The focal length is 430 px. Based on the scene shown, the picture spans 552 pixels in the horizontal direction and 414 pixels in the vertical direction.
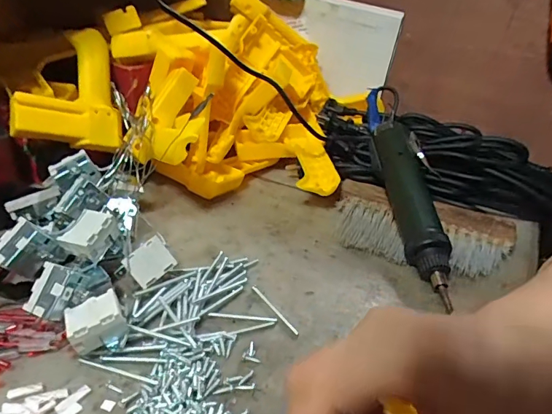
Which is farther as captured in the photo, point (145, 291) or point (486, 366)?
point (145, 291)

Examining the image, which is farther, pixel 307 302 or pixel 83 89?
pixel 83 89

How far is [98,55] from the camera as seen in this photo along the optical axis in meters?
0.518

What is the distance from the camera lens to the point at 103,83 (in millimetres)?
517

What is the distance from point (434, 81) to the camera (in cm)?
66.4

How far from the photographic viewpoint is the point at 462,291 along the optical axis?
41.2 centimetres

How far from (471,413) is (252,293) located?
229mm

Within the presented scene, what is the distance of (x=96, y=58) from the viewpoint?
20.27 inches

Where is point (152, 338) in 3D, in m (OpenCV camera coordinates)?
(-0.091, 0.097, 0.316)

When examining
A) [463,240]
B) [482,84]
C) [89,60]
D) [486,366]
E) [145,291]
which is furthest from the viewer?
[482,84]

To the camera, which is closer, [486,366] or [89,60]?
[486,366]

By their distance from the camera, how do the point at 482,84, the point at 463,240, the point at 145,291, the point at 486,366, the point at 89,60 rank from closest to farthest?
the point at 486,366, the point at 145,291, the point at 463,240, the point at 89,60, the point at 482,84

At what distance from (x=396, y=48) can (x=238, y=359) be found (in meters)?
0.525

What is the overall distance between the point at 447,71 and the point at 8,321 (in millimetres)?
640

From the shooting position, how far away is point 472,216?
1.616ft

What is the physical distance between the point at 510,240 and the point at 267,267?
0.847 ft

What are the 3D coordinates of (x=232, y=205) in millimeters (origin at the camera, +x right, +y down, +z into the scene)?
(-50, -1, 502)

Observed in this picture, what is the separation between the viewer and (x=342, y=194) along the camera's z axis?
0.514m

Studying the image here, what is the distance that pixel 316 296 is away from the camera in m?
0.383

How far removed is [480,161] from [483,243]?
0.117 meters

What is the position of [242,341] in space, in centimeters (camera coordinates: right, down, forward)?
(-2.6, 10.3, 33.1)

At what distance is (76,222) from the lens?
1.130ft

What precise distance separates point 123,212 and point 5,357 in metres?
0.159
